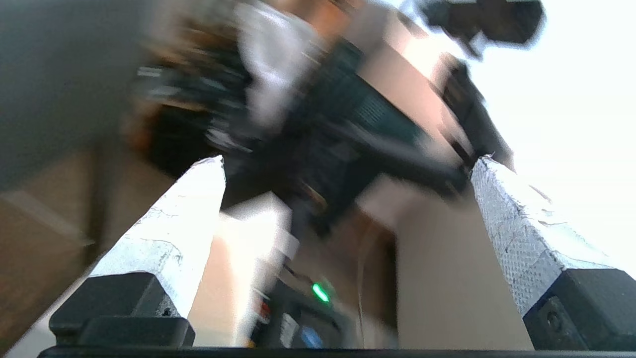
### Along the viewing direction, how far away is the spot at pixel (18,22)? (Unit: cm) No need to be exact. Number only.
26

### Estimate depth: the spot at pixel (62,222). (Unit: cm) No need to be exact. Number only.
93

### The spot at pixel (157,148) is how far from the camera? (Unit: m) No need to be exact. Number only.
1.07

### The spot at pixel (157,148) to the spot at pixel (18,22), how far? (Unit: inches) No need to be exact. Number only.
34

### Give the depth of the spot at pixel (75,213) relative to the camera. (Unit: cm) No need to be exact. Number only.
97

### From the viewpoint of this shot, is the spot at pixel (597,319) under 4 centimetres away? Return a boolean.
false

